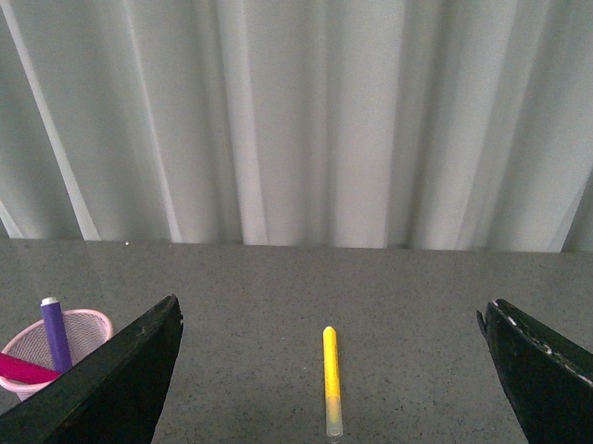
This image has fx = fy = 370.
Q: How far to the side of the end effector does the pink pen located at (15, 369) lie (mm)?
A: Left: 244 millimeters.
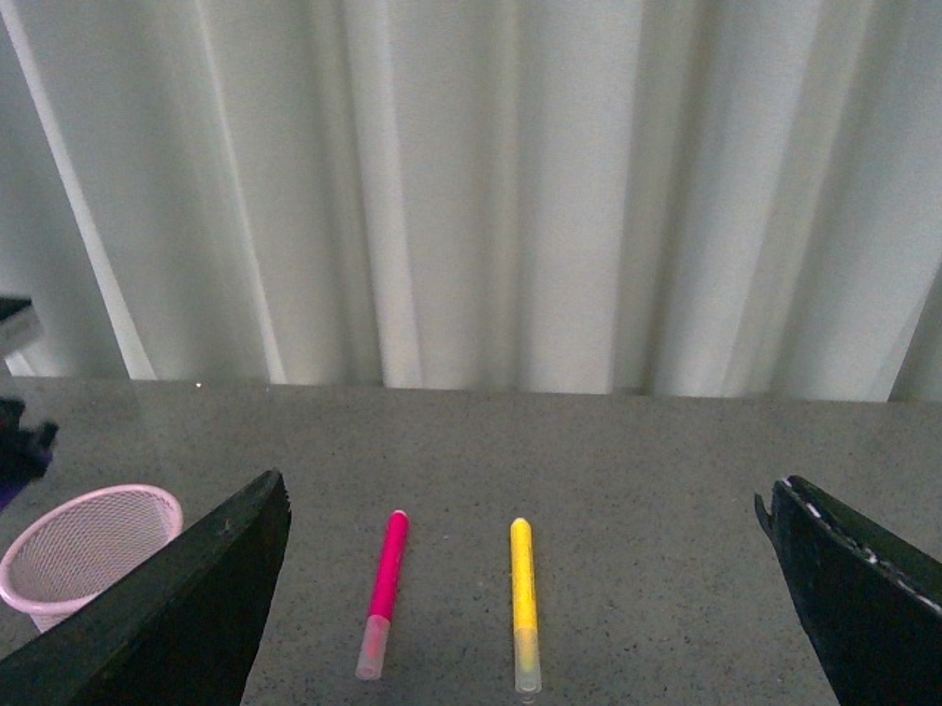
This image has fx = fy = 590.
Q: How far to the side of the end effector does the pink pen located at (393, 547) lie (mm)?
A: Left: 67 millimeters.
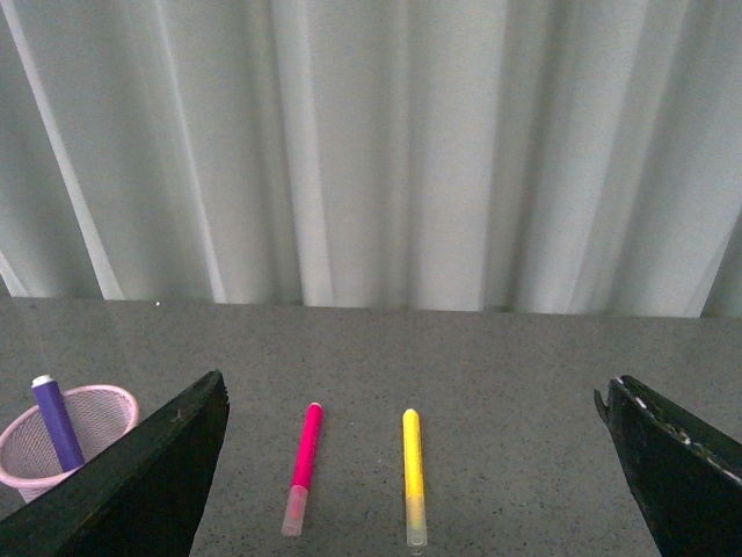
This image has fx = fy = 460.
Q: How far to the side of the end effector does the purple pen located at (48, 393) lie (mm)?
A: Left: 245 millimeters.
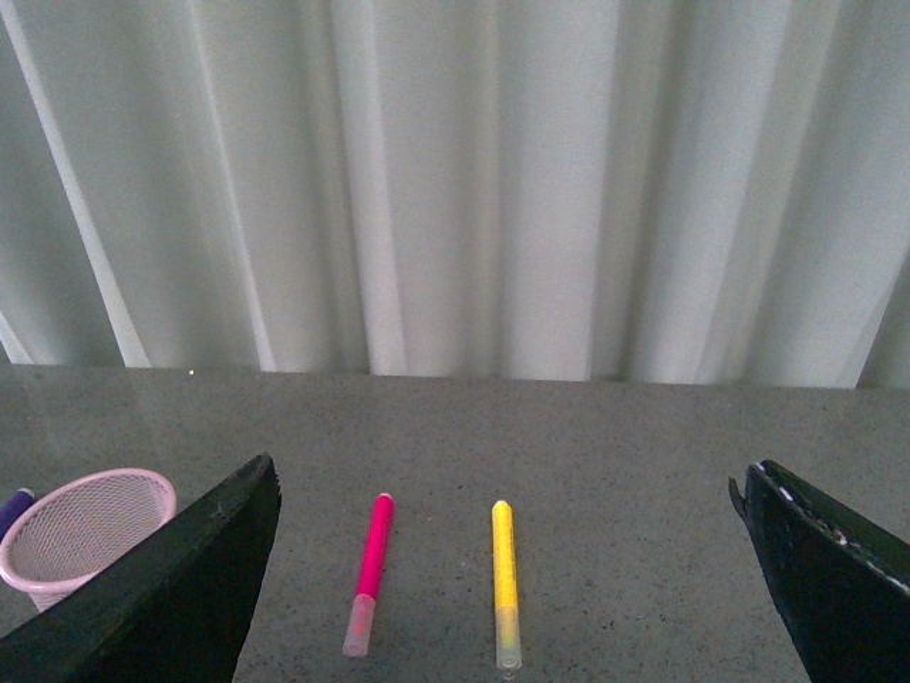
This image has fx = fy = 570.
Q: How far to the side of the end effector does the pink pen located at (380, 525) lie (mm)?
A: Left: 68 millimeters.
